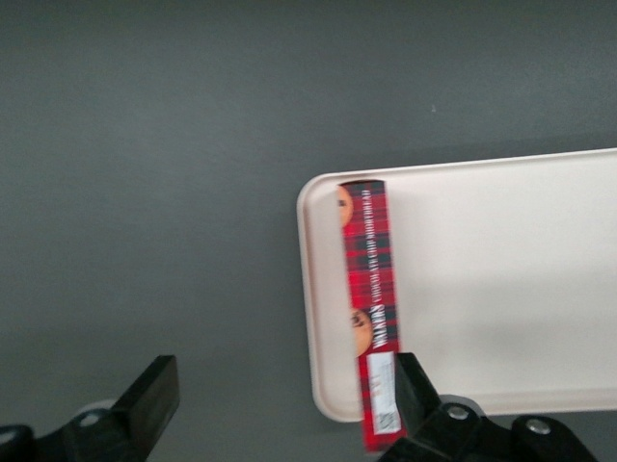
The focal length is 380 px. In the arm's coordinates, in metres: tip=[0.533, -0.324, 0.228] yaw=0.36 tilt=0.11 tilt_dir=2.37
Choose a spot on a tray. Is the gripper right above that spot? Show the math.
Tray: at (504, 243)
Spot straight below the gripper: (308, 274)
Gap right in the image ≈ 0.196 m
Gap up in the image ≈ 0.029 m
Image right, in the arm's axes = (cos(yaw), sin(yaw)) = (cos(0.36), sin(0.36)) = (0.936, 0.352)
Image up, in the arm's axes = (-sin(yaw), cos(yaw)) = (-0.352, 0.936)
Move = gap right * image right + gap up * image up = 0.196 * (0.936, 0.352) + 0.029 * (-0.352, 0.936) = (0.173, 0.096) m
New position = tip + move = (0.533, -0.324) + (0.173, 0.096) = (0.706, -0.228) m
Length of the move = sqrt(0.173^2 + 0.096^2) = 0.198 m
Lined up (within 0.02 m)? 0.198 >= 0.02, so no
